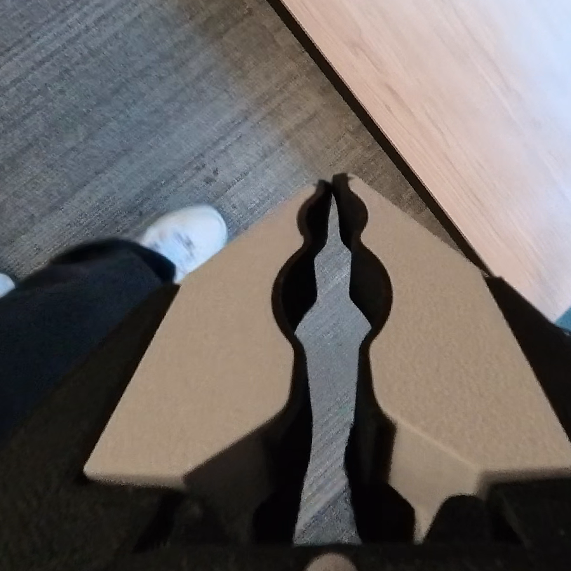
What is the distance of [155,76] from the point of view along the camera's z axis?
0.853 metres

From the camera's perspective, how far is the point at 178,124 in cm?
86.8

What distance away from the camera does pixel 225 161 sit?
2.901 ft

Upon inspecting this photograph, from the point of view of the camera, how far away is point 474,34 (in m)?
0.802

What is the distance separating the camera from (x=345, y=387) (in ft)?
3.154

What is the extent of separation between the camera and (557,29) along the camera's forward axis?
815 millimetres

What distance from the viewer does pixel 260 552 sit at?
57 millimetres

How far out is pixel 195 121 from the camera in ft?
2.853
